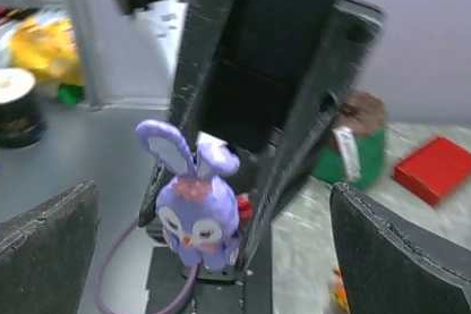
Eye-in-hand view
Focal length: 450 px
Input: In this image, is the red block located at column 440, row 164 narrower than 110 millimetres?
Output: Yep.
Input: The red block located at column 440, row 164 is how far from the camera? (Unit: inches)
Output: Somewhere near 27.6 inches.
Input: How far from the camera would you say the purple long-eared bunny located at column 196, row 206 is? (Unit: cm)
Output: Roughly 16.5 centimetres.
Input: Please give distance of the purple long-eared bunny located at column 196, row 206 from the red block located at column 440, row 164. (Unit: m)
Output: I'd say 0.637 metres.
